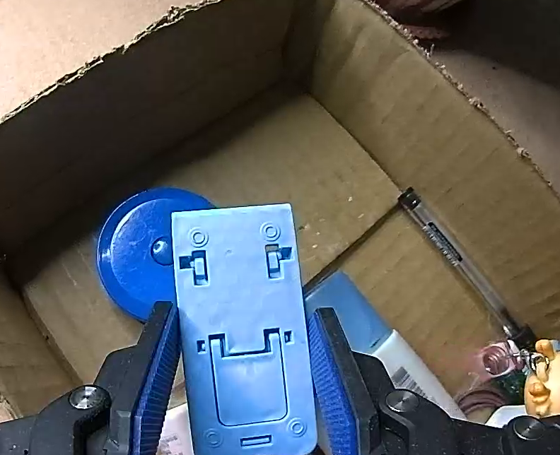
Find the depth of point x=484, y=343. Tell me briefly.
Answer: The depth of point x=484, y=343 is 17.6cm.
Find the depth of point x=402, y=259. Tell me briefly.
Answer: The depth of point x=402, y=259 is 18.2cm.
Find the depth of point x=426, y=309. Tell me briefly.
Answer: The depth of point x=426, y=309 is 17.7cm.
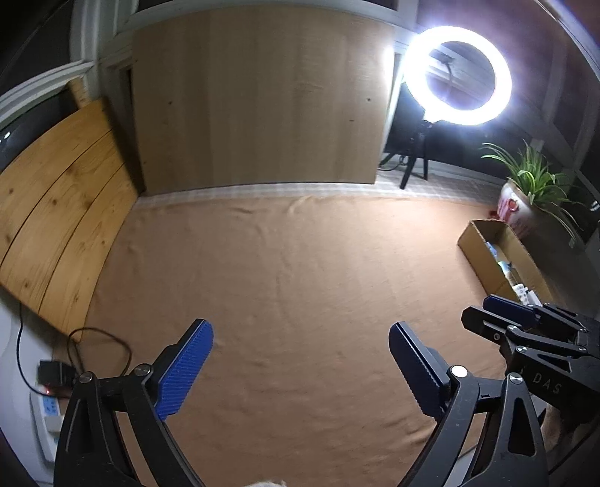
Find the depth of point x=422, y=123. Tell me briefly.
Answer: The depth of point x=422, y=123 is 45.3cm.
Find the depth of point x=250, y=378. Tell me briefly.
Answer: The depth of point x=250, y=378 is 23.8cm.
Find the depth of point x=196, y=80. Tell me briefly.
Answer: The depth of point x=196, y=80 is 31.9cm.
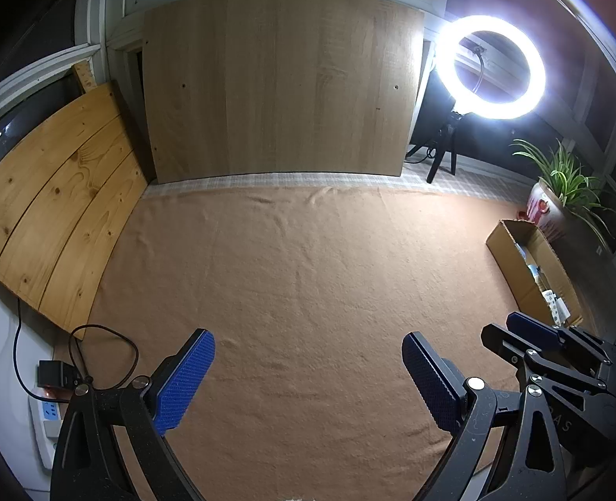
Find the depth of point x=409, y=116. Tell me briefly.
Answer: The depth of point x=409, y=116 is 42.6cm.
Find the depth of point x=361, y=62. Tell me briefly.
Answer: The depth of point x=361, y=62 is 34.8cm.
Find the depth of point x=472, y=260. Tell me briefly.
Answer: The depth of point x=472, y=260 is 36.7cm.
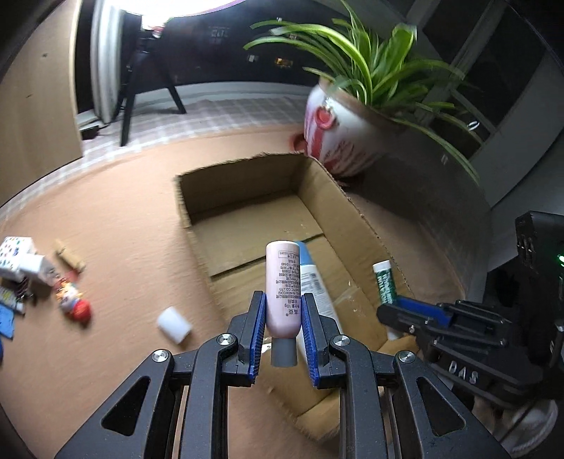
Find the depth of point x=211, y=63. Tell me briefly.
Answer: The depth of point x=211, y=63 is 35.6cm.
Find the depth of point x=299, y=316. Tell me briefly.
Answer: The depth of point x=299, y=316 is 11.0cm.
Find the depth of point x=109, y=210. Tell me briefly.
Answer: The depth of point x=109, y=210 is 20.2cm.
